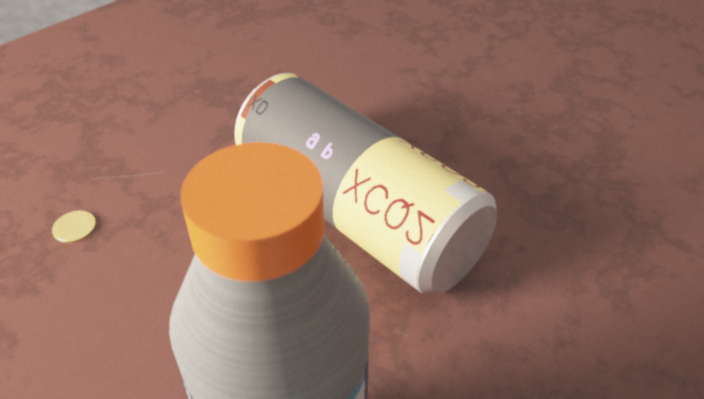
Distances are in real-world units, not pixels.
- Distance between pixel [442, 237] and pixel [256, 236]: 6 inches
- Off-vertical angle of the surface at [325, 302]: 23°
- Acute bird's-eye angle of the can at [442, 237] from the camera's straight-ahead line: 45°
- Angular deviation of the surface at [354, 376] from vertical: 0°
